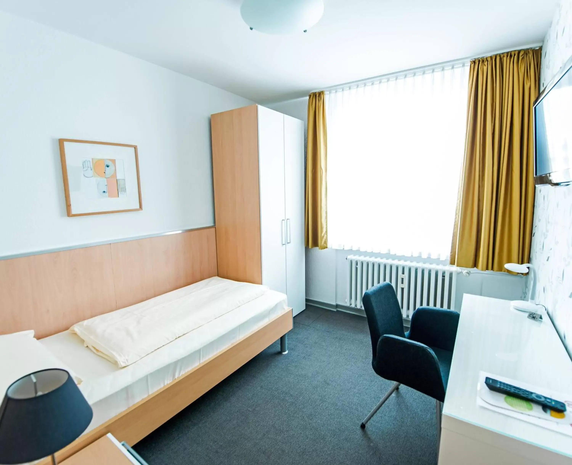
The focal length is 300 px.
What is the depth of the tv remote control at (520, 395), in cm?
109.1
